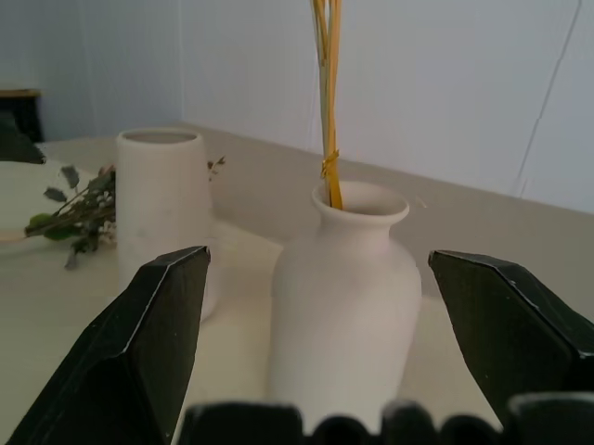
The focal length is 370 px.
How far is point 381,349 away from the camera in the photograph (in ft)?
0.583

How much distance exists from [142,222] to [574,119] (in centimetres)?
66.9

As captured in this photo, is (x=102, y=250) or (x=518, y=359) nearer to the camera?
(x=518, y=359)

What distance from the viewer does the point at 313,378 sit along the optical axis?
0.188 meters

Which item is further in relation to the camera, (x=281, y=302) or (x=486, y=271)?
(x=281, y=302)

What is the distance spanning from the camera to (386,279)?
0.170 m

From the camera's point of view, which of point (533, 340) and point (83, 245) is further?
point (83, 245)

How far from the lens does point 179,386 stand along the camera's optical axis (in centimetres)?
7.5

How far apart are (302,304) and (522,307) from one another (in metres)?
0.120

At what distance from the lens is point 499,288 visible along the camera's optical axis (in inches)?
2.89

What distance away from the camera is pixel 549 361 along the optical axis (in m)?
0.061

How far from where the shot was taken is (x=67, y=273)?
0.342 metres

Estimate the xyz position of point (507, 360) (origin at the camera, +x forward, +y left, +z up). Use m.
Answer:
(0.071, -0.042, -0.027)

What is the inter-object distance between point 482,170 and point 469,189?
0.054 meters

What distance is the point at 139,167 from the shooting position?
23.3 cm

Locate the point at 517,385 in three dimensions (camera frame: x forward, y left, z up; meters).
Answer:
(0.069, -0.043, -0.031)

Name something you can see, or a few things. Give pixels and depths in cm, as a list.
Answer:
- matte white narrow-necked bottle vase (344, 305): 17.0 cm
- matte white tapered cylinder vase (163, 209): 24.4 cm
